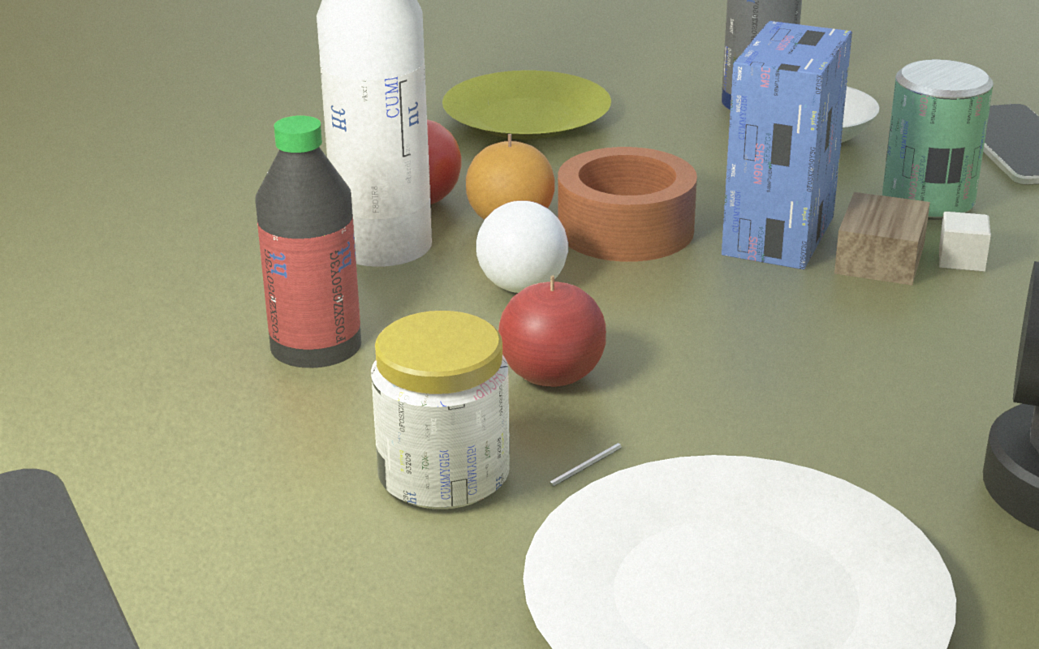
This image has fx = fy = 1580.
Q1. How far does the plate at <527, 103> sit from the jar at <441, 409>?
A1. 63.5 centimeters

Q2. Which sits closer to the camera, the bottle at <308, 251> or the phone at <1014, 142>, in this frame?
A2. the bottle

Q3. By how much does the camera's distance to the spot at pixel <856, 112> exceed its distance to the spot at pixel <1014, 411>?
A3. 46.1 centimeters

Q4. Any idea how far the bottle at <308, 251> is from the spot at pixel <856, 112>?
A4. 60.3 centimeters

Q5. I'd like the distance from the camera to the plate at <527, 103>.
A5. 146.9 centimeters

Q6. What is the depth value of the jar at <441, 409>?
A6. 88.9 centimeters

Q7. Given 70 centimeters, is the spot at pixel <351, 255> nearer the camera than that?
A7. no

